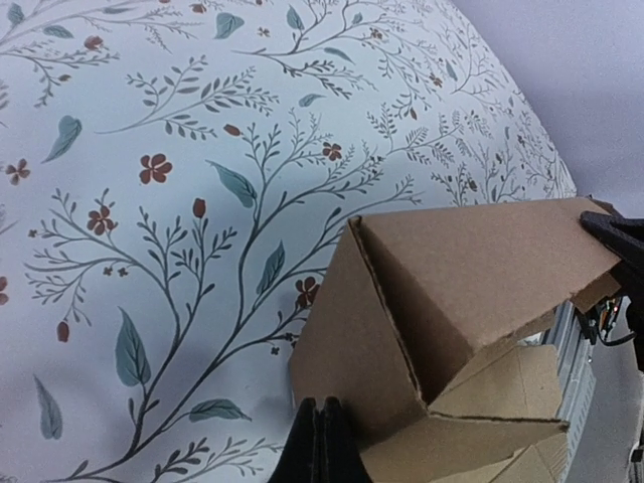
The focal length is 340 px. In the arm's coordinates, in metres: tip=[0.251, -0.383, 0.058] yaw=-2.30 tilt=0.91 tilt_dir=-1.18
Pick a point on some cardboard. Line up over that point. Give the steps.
Cardboard: pixel (428, 299)
Going straight down, the gripper lands at: (255, 394)
Offset right in the image ≈ 0.004 m
Offset up in the image ≈ 0.029 m
Image right, in the arm's axes = (cos(yaw), sin(yaw)) = (cos(-2.30), sin(-2.30)) = (-0.666, -0.746)
Image up, in the arm's axes = (-sin(yaw), cos(yaw)) = (0.746, -0.666)
Move = offset right · image right + offset up · image up = 0.004 · (-0.666, -0.746) + 0.029 · (0.746, -0.666) = (0.019, -0.022) m
New position = tip + move = (0.251, -0.383) + (0.019, -0.022) = (0.270, -0.405) m
Distance to move = √(0.019² + (-0.022)²) = 0.029 m
Lined up before the move (within 0.02 m)? 0.029 ≥ 0.02, so no
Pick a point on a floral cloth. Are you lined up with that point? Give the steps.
Floral cloth: pixel (195, 145)
Going straight down, the gripper lands at: (255, 394)
Offset right in the image ≈ -0.041 m
Offset up in the image ≈ 0.116 m
Image right, in the arm's axes = (cos(yaw), sin(yaw)) = (cos(-2.30), sin(-2.30)) = (-0.666, -0.746)
Image up, in the arm's axes = (-sin(yaw), cos(yaw)) = (0.746, -0.666)
Move = offset right · image right + offset up · image up = -0.041 · (-0.666, -0.746) + 0.116 · (0.746, -0.666) = (0.114, -0.047) m
New position = tip + move = (0.251, -0.383) + (0.114, -0.047) = (0.365, -0.430) m
Distance to move = √(0.114² + (-0.047)²) = 0.123 m
Lined up (within 0.02 m)? 0.123 ≥ 0.02, so no
